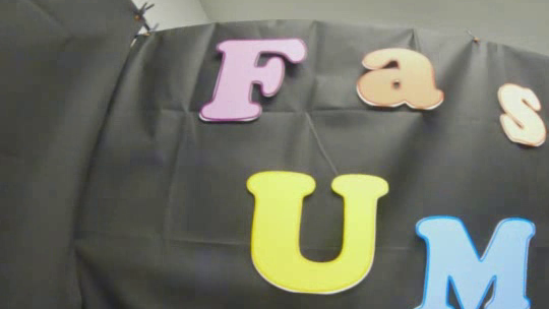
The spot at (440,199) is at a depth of 0.754 meters.
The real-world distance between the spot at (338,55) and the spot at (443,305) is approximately 0.900 meters.
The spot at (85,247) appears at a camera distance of 0.806 meters.
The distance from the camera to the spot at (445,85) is 0.904 meters.
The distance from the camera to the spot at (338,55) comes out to 1.012 meters.
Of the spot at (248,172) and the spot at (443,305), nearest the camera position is the spot at (443,305).
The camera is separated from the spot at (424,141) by 0.838 meters.
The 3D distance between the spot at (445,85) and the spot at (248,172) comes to 0.669 meters.
